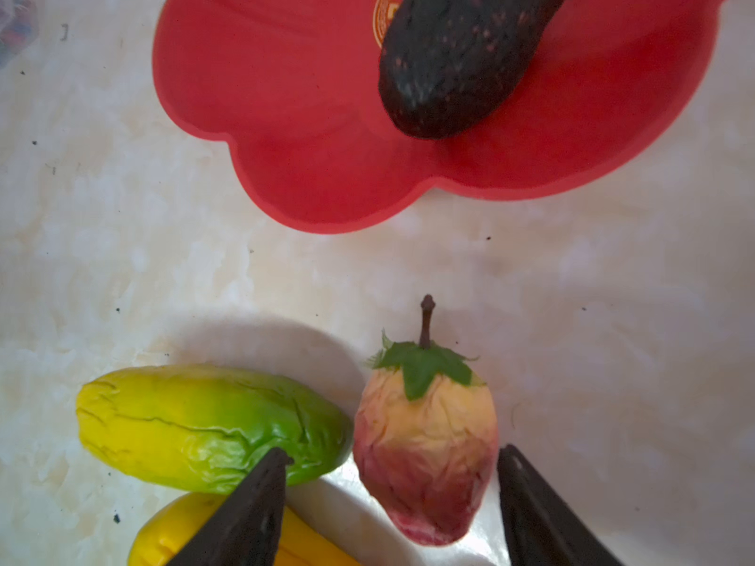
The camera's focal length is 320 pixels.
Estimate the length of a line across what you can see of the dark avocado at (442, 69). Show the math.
Actual span: about 5.6 cm
Endpoints: (379, 69), (526, 69)
Apparent span = 526 - 379 = 147 px
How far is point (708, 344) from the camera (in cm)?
11.8
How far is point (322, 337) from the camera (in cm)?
16.1
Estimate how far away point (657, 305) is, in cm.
12.3
